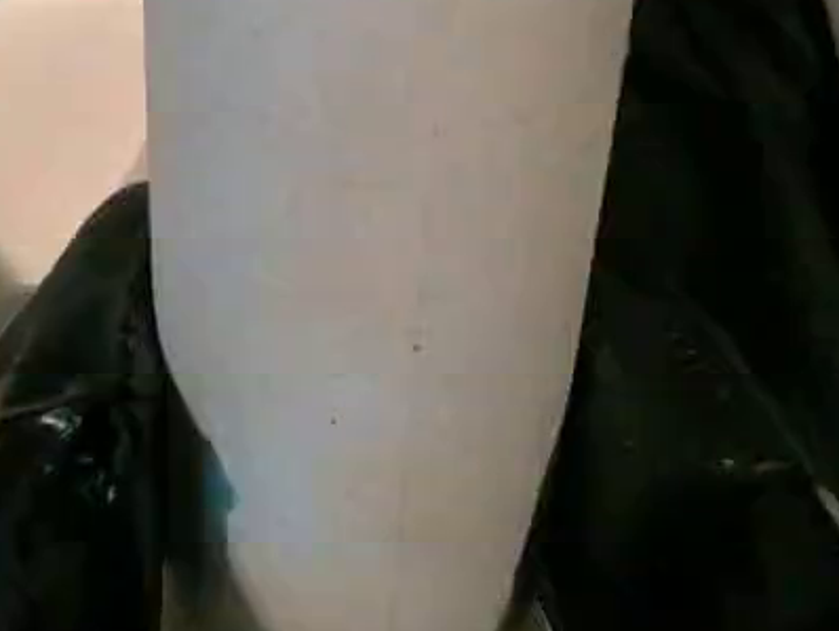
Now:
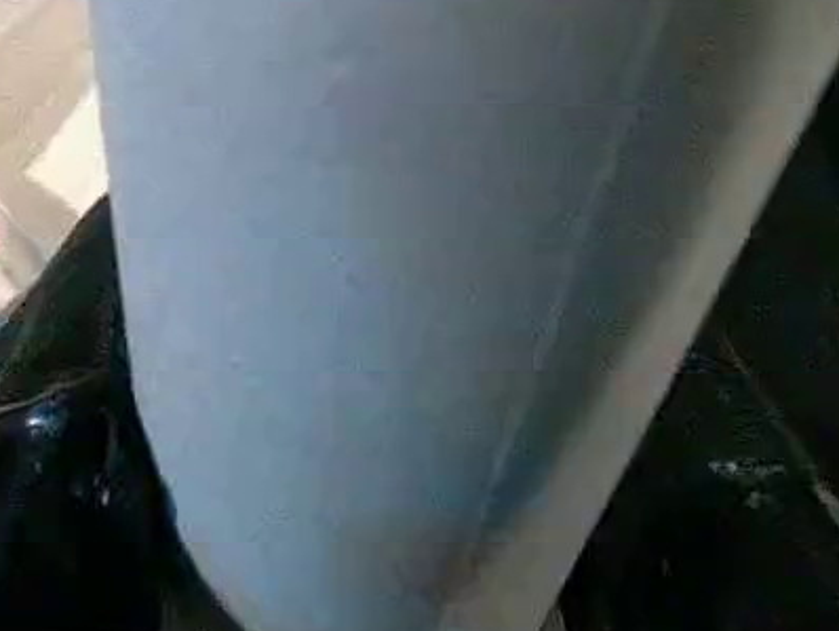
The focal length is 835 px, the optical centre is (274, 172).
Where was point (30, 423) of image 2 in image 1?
on the gripper
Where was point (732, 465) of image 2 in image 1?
on the gripper
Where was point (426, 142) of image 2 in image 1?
out of view
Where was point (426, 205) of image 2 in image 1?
out of view
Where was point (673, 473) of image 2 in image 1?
on the gripper
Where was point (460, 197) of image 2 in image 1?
out of view
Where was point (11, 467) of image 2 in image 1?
on the gripper
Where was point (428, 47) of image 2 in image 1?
out of view
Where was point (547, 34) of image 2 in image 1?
out of view
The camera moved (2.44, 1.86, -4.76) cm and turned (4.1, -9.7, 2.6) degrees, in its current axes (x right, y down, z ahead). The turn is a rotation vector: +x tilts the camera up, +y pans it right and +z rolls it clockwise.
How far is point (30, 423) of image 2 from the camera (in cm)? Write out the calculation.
Match in image 1: it moves with the camera, so can't triangulate
Estimated depth ≈ 6.8 cm
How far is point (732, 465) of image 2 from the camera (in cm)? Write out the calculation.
Match in image 1: it moves with the camera, so can't triangulate
Estimated depth ≈ 6.5 cm
